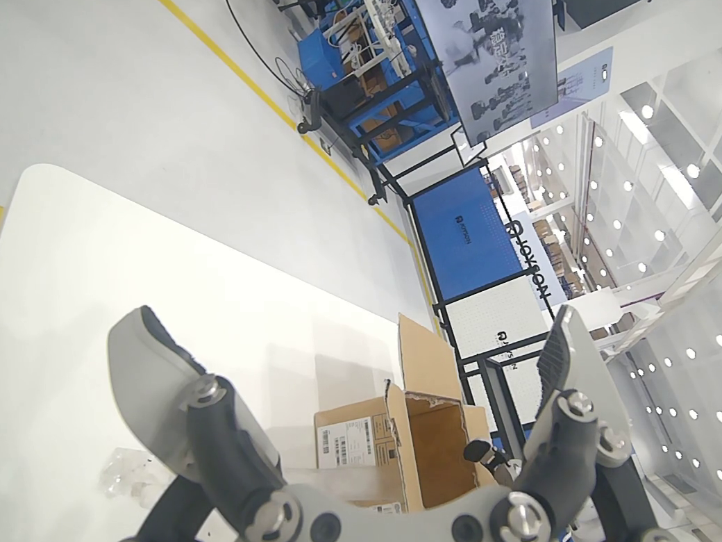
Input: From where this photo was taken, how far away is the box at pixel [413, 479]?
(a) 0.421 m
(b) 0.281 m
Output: a
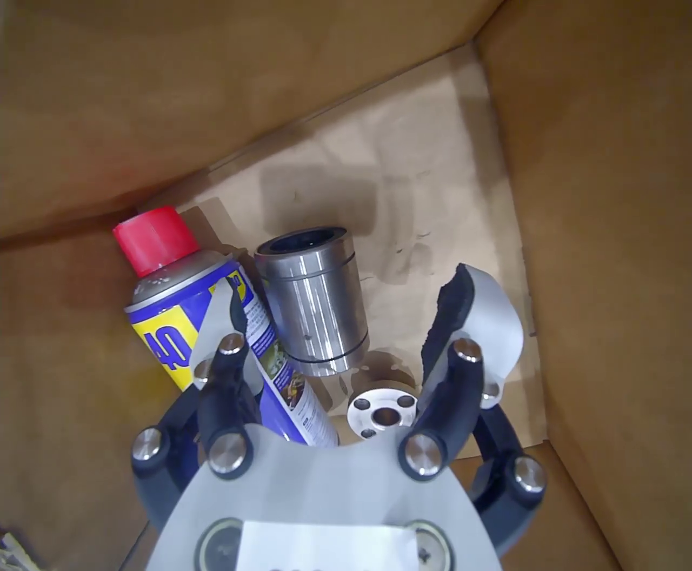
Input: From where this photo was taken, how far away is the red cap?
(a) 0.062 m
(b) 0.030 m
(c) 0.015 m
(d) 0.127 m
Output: d
